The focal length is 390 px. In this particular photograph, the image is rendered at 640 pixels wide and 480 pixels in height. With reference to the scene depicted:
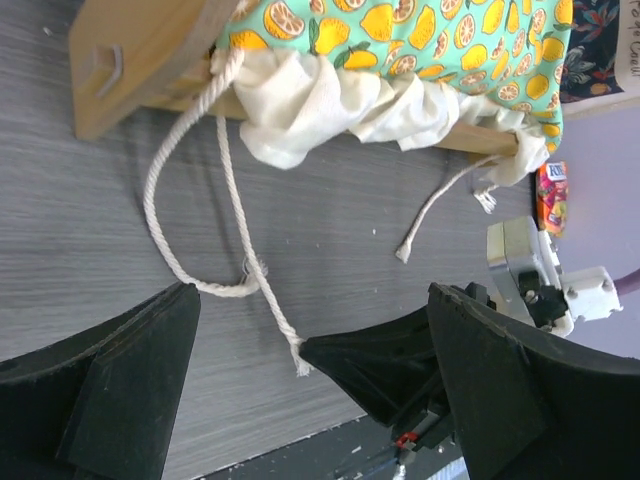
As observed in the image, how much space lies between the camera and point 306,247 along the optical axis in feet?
1.15

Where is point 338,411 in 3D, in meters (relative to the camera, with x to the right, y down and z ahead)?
(0.017, 0.164, 0.379)

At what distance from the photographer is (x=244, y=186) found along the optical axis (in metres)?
0.30

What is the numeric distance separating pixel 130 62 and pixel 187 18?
0.04m

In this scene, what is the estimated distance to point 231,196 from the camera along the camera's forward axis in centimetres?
28.2

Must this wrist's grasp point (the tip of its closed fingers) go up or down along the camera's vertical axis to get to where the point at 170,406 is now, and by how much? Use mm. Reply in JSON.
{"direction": "down", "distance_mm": 31}

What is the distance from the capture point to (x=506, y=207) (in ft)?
2.08

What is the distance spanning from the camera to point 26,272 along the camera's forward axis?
21.3 cm

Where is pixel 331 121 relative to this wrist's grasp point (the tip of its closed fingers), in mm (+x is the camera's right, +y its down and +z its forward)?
(9, -79, 48)

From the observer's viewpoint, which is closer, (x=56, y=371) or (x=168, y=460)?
(x=56, y=371)

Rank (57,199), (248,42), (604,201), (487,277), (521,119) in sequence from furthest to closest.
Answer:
1. (604,201)
2. (487,277)
3. (521,119)
4. (57,199)
5. (248,42)

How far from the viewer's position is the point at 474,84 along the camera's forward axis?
1.005ft

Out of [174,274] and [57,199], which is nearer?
[57,199]

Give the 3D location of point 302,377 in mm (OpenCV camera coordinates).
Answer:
(-16, 120, 347)

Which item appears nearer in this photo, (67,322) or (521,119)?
(67,322)

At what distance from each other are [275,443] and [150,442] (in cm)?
25.2

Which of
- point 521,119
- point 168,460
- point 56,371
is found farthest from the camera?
point 521,119

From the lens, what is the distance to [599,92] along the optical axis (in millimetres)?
615

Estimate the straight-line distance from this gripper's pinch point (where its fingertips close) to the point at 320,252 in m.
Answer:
0.21

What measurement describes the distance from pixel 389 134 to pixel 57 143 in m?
0.20

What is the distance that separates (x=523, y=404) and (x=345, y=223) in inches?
12.11

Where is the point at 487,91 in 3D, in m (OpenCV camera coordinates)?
(0.140, -0.127, 0.329)

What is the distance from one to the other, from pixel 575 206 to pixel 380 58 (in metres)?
0.71

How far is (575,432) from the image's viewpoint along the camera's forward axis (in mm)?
65

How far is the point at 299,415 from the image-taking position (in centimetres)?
34.5

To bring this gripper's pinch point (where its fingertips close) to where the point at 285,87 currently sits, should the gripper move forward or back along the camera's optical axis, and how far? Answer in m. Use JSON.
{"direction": "forward", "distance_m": 0.035}

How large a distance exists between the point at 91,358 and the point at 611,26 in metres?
0.74
